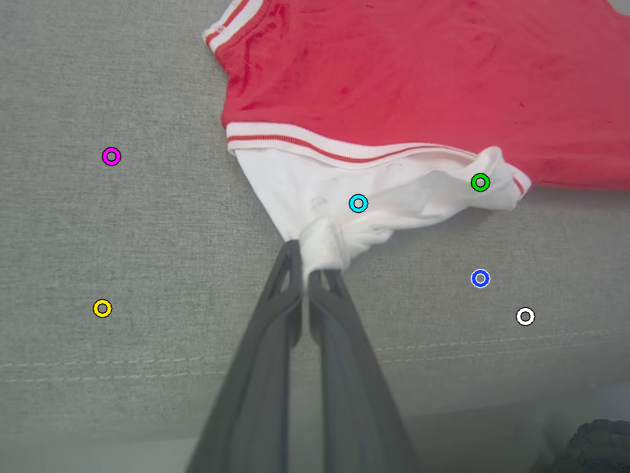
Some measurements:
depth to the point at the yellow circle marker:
6 inches.
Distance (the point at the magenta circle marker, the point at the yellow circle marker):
3 inches.
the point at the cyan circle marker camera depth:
6 inches.
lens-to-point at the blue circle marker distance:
7 inches.
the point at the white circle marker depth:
7 inches.
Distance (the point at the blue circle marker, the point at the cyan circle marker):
4 inches.
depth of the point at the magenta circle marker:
6 inches.
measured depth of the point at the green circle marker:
6 inches.
